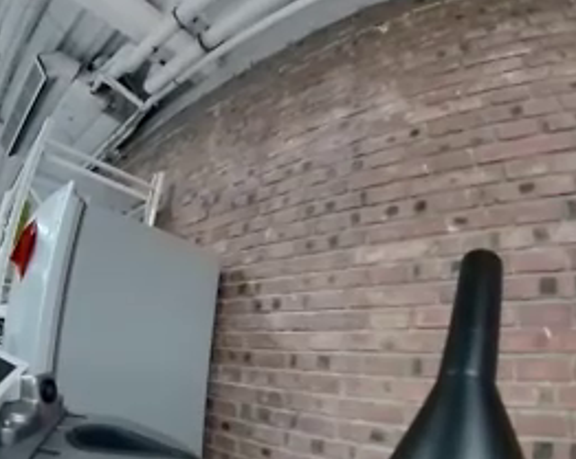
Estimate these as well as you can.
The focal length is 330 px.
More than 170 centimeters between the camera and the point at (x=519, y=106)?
no
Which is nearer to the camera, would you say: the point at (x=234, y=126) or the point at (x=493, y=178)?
the point at (x=493, y=178)
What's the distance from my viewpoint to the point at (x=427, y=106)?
94.8 centimeters
